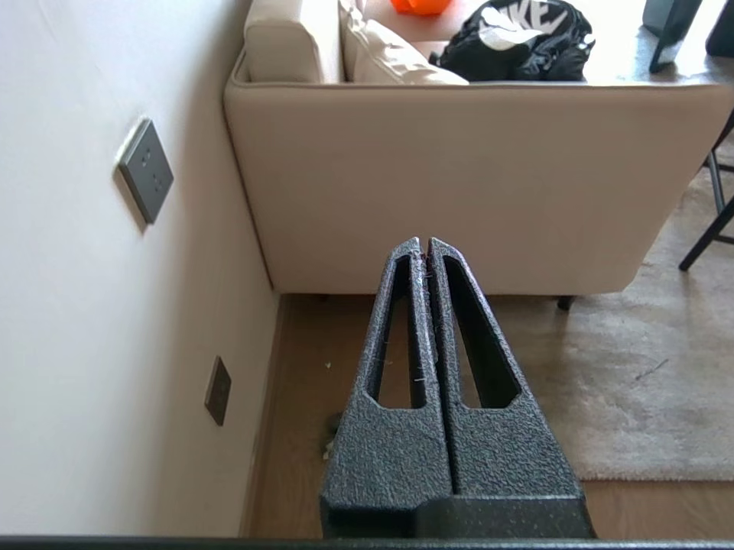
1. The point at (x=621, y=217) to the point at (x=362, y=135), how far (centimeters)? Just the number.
54.5
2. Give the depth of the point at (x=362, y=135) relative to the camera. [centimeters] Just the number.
84.5
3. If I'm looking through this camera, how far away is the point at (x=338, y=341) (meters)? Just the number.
1.277
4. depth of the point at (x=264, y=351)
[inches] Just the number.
43.5
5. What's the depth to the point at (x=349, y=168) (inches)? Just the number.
35.4
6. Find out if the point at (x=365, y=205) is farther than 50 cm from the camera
yes
